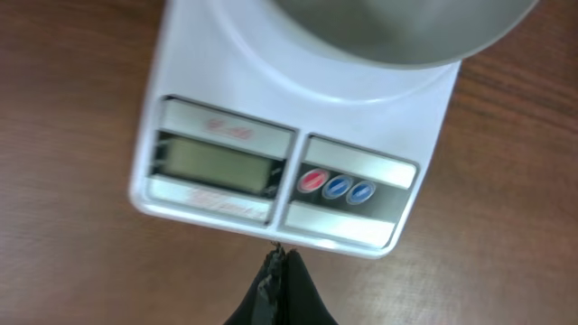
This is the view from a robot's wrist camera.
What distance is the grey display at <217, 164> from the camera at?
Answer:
152 mm
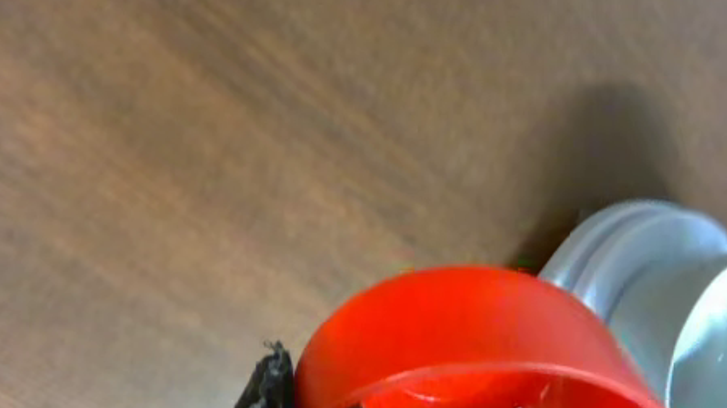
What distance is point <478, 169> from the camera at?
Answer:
301 mm
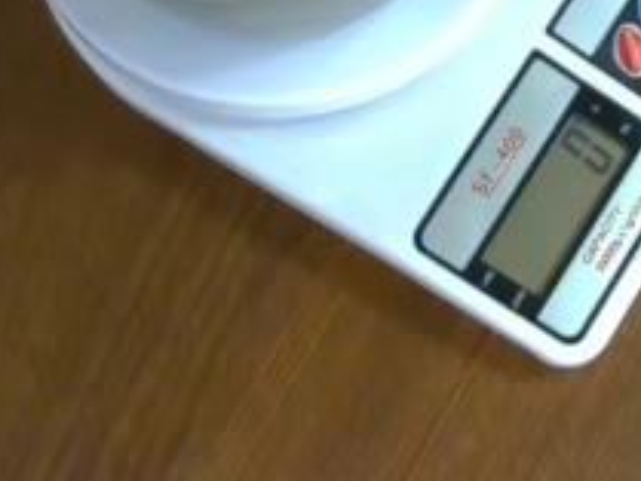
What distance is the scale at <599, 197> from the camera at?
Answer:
280 mm
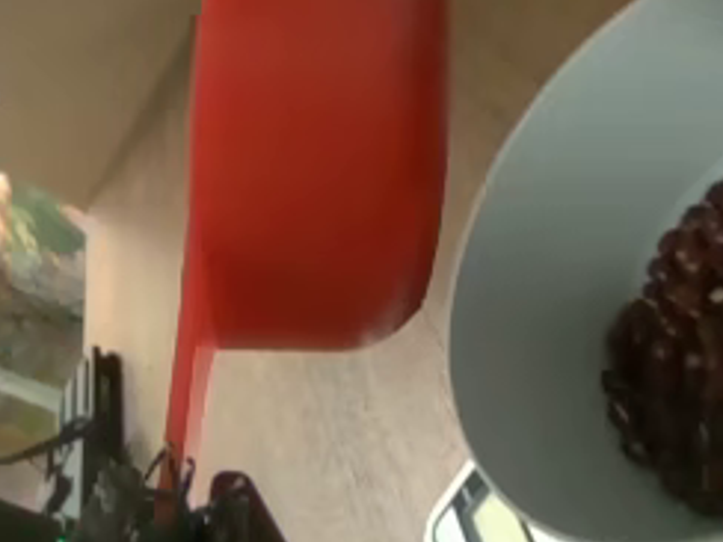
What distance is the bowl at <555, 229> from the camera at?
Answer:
241 mm
